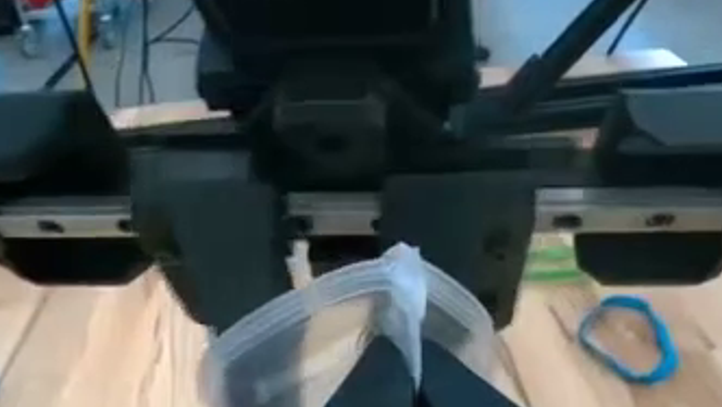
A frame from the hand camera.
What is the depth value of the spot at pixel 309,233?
approximately 16.3 cm
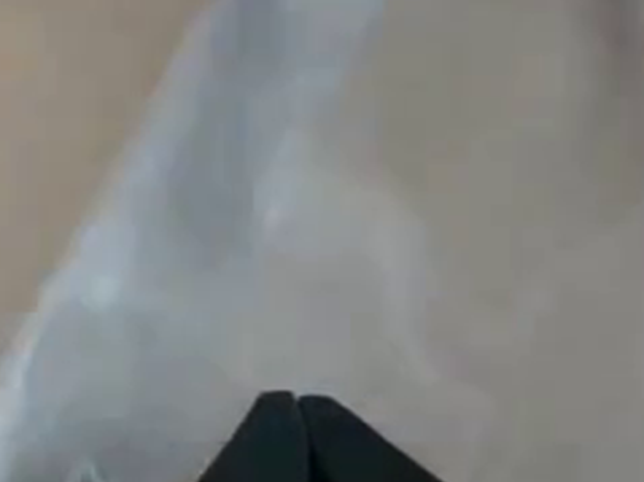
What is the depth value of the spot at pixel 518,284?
approximately 12.6 cm
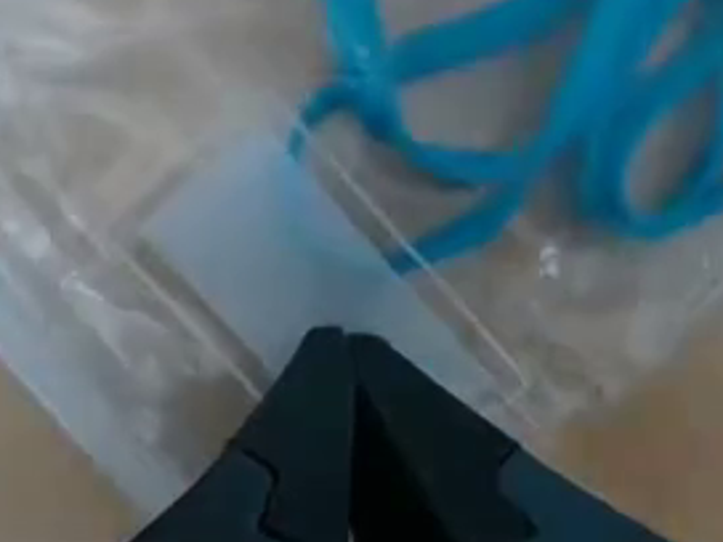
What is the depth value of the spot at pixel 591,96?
approximately 11.5 cm
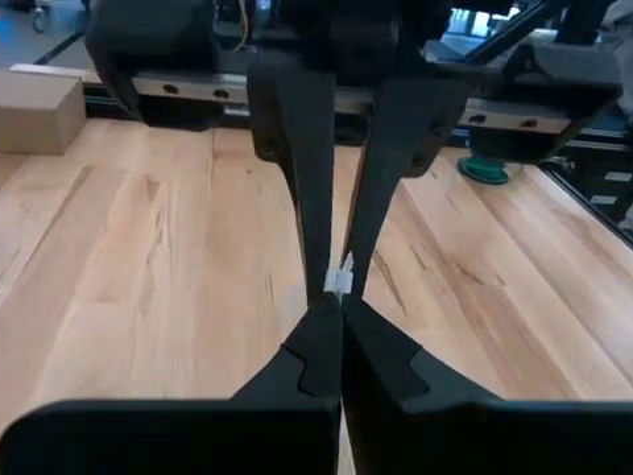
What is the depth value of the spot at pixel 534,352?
approximately 32.6 cm
